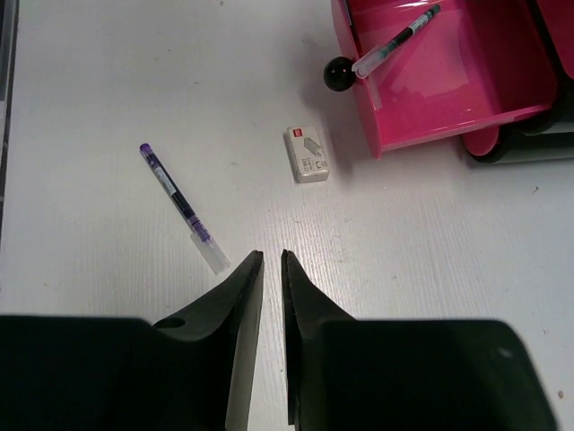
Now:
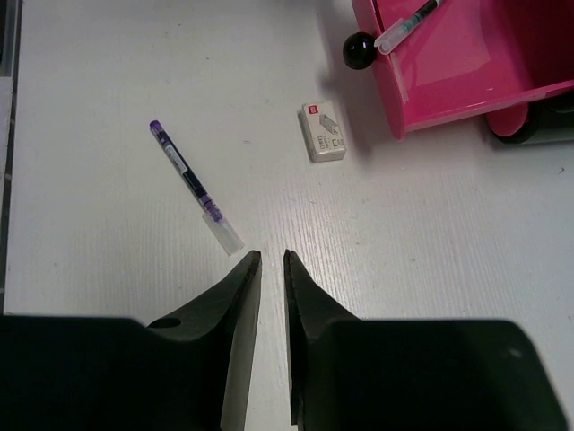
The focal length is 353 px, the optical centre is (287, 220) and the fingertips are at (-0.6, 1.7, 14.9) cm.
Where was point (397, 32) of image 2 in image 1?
[374, 58]
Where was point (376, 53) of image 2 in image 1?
[354, 77]
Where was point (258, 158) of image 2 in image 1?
[244, 180]
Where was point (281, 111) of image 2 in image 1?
[267, 134]
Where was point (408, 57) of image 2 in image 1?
[387, 81]
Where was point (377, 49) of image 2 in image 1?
[354, 74]
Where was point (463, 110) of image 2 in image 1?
[436, 134]
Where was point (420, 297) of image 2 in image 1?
[401, 314]
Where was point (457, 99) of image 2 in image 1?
[432, 121]
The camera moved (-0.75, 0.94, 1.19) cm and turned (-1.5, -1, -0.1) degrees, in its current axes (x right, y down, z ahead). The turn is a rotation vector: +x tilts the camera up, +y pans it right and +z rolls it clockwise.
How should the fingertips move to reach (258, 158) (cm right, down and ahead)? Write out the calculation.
Same point in image 1: (244, 180)
Lens distortion: small, but there's too little parallax to triangulate reliably
Depth ≈ 32.7 cm
Right of the camera = (x − centre x) × depth / focal length = (258 − 287) × 32.7 / 353 = -2.7 cm
Down from the camera = (y − centre y) × depth / focal length = (158 − 220) × 32.7 / 353 = -5.7 cm
From the fingertips = (right, down, depth) − fingertips = (-2.7, -5.7, 32.7) − (-0.6, 1.7, 14.9) = (-2.1, -7.4, 17.8) cm
Between the fingers? no
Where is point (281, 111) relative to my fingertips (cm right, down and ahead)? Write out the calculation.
Same point in image 1: (267, 134)
Lens distortion: small
Corrected for the turn = (267, 134) rotated by (1.5, 1, 0.1) degrees = (273, 124)
Shift in y = 124 − 111 = 13 px
Pixels from centre = 124 − 220 = -96 px
Depth = (focal length × move down − pixels from centre × move ahead) / shift = (353 × 0.94 − (-96) × 1.19) / 13 = (331.82 − (-114.24)) / 13 = 446.06 / 13 = 34.3 cm
Right of the camera = (x − centre x) × depth / focal length = (281 − 287) × 34.3 / 353 = -0.6 cm
Down from the camera = (y − centre y) × depth / focal length = (111 − 220) × 34.3 / 353 = -10.6 cm
From the fingertips = (right, down, depth) − fingertips = (-0.6, -10.6, 34.3) − (-0.6, 1.7, 14.9) = (0.0, -12.3, 19.4) cm
Between the fingers? no
